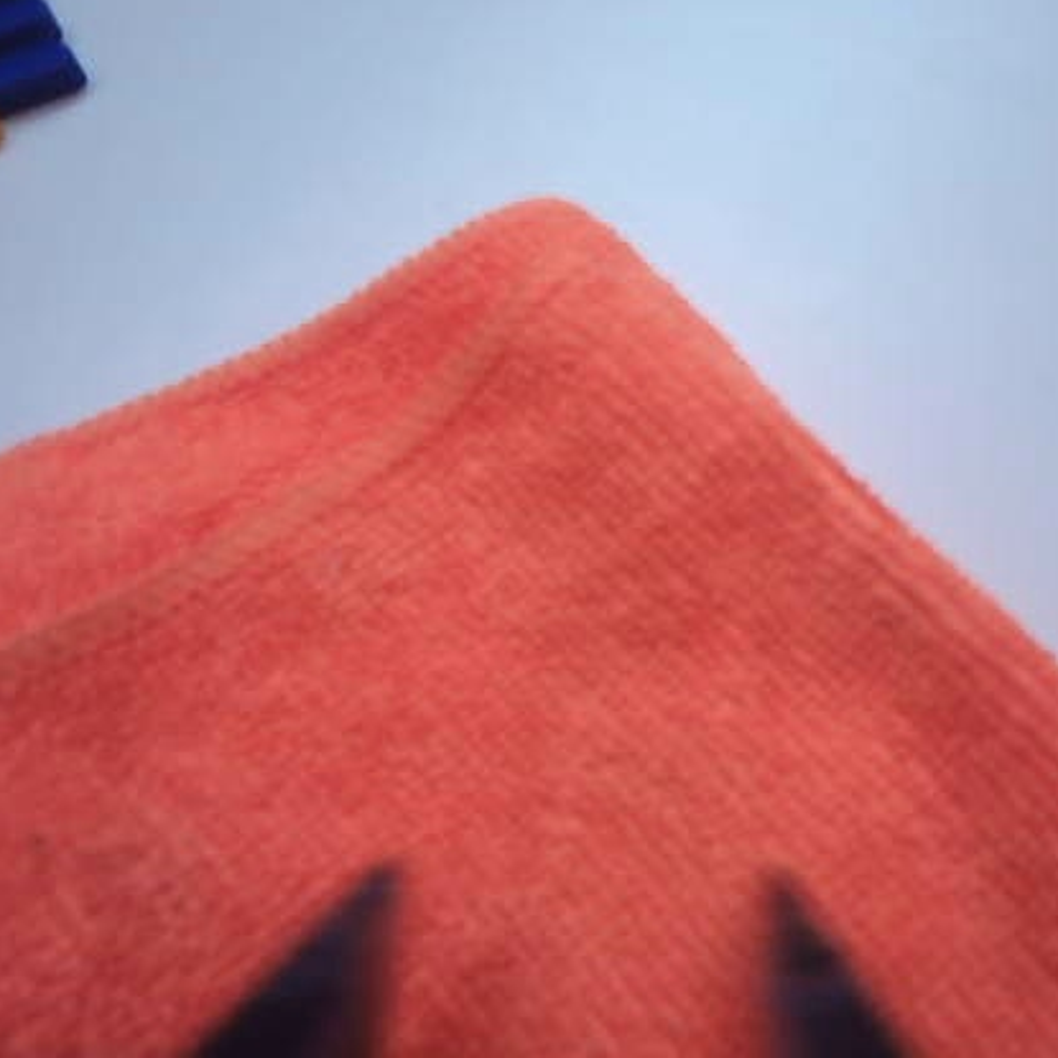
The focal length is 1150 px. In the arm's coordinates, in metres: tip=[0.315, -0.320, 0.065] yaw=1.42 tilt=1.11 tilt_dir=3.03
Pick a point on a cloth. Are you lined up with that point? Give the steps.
Cloth: at (564, 676)
Spot straight below the gripper: (613, 978)
Error right in the image: about -0.008 m
Error up in the image: about 0.032 m
Image right, in the arm's axes = (cos(yaw), sin(yaw)) = (cos(1.42), sin(1.42)) = (0.150, 0.989)
Image up, in the arm's axes = (-sin(yaw), cos(yaw)) = (-0.989, 0.150)
Move = error right * image right + error up * image up = -0.008 * (0.150, 0.989) + 0.032 * (-0.989, 0.150) = (-0.033, -0.003) m
Goal = tip + move = (0.315, -0.320) + (-0.033, -0.003) = (0.282, -0.323) m
Distance to move = sqrt((-0.033)^2 + (-0.003)^2) = 0.033 m
Lined up (within 0.02 m)? 0.033 >= 0.02, so no
